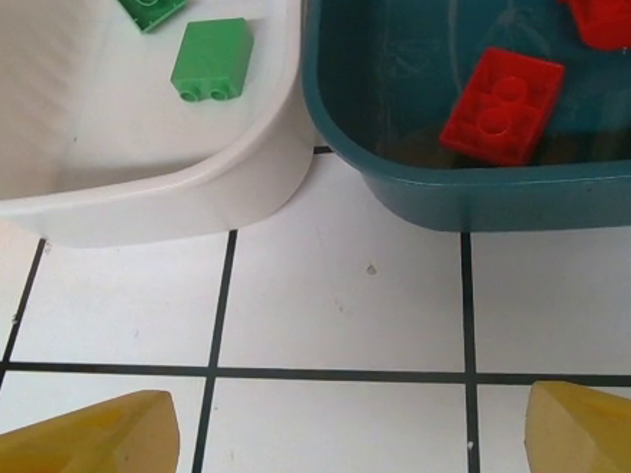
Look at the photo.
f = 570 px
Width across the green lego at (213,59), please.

3.5cm

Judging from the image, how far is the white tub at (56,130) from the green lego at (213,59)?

9.2cm

